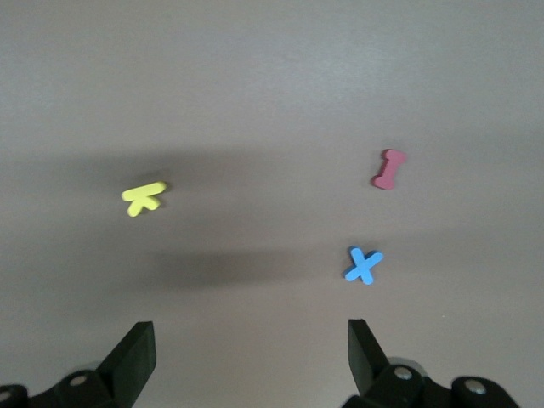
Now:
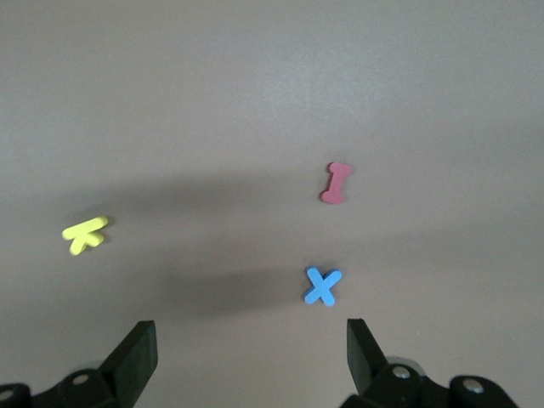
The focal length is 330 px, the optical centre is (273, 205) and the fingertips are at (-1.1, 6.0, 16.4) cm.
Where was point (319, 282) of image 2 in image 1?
[360, 262]
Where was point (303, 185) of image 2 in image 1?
[357, 169]
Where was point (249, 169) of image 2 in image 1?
[308, 149]
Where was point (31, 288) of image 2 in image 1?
[87, 245]
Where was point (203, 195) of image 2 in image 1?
[261, 169]
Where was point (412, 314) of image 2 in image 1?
[440, 299]
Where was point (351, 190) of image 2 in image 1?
[402, 177]
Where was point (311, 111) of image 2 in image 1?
[374, 98]
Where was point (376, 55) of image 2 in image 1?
[443, 48]
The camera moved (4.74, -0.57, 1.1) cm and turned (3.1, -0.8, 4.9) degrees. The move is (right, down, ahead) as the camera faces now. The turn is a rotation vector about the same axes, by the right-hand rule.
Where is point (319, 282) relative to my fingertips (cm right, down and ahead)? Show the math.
Match in image 1: (360, 262)
Lens distortion: small
Corrected for the turn = (360, 262) rotated by (-3.1, 0.8, -4.9) degrees = (371, 273)
Disparity in x = 371 - 319 = 52 px
Pixels from centre = 371 - 273 = 98 px
Depth = (focal length * move right - pixels from centre * move ahead) / disparity = (330 * 4.74 - 98 * 1.1) / 52 = (1564.2 - 107.8) / 52 = 1456.4 / 52 = 28.0 cm
Right of the camera = (x - centre x) * depth / focal length = (319 - 273) * 28.0 / 330 = 3.9 cm
Down from the camera = (y - centre y) * depth / focal length = (282 - 205) * 28.0 / 330 = 6.5 cm
Offset = (right, down, depth) - fingertips = (3.9, 6.5, 28.0) - (-1.1, 6.0, 16.4) = (5.0, 0.5, 11.6) cm
Is that point where the fingertips would close? no
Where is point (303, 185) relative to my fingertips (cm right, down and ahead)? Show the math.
Match in image 1: (357, 169)
Lens distortion: small
Corrected for the turn = (357, 169) rotated by (-3.1, 0.8, -4.9) degrees = (359, 180)
Disparity in x = 359 - 303 = 56 px
Pixels from centre = 359 - 273 = 86 px
Depth = (focal length * move right - pixels from centre * move ahead) / disparity = (330 * 4.74 - 86 * 1.1) / 56 = (1564.2 - 94.6) / 56 = 1469.6 / 56 = 26.2 cm
Right of the camera = (x - centre x) * depth / focal length = (303 - 273) * 26.2 / 330 = 2.4 cm
Down from the camera = (y - centre y) * depth / focal length = (185 - 205) * 26.2 / 330 = -1.6 cm
Offset = (right, down, depth) - fingertips = (2.4, -1.6, 26.2) - (-1.1, 6.0, 16.4) = (3.5, -7.6, 9.8) cm
Is that point where the fingertips would close? no
